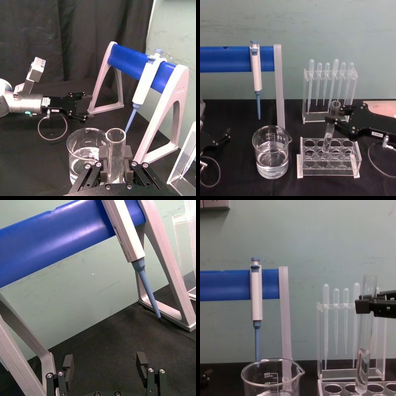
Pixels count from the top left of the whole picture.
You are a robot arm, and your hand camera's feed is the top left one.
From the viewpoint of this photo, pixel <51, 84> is 86.1 cm away.
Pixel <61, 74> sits 89.6 cm from the camera.
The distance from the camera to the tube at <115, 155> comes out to 13.4 cm.
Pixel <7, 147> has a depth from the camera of 46.3 cm.
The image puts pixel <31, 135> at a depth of 51.4 cm.
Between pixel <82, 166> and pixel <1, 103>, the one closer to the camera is pixel <82, 166>.
